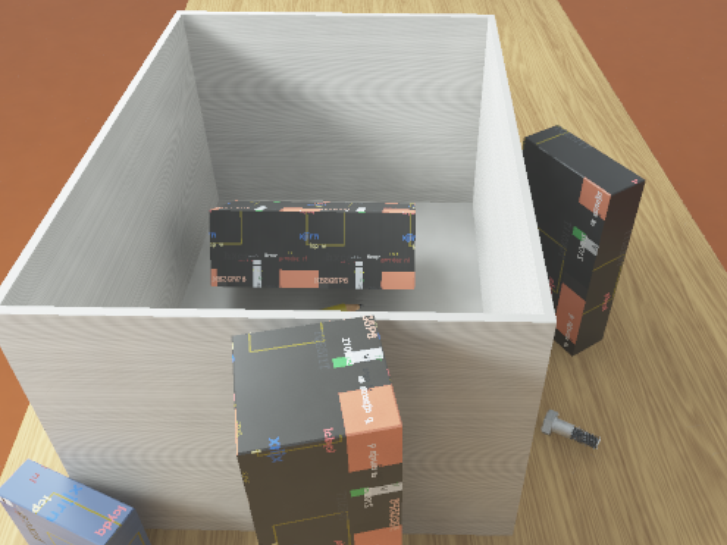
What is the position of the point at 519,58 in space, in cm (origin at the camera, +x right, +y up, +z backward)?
(23.8, 32.9, -108.1)

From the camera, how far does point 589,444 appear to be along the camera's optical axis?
1.834 feet

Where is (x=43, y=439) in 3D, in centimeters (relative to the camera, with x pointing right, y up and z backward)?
(-25.6, -13.4, -59.5)

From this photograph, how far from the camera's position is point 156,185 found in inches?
24.55

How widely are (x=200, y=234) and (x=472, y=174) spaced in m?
0.297

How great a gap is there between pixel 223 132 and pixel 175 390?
40.5 cm

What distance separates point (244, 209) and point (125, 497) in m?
0.257

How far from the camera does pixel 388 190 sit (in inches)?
31.57

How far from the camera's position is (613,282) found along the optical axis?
0.599 m

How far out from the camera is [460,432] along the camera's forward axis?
0.438 metres

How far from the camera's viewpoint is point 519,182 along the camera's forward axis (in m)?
0.464

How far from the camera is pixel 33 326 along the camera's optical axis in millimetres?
393

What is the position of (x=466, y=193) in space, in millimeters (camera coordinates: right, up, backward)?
(115, 89, -798)

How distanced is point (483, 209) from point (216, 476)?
1.149 feet

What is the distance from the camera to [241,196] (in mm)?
820

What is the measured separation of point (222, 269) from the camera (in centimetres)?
64.4

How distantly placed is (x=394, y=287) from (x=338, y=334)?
0.278 metres
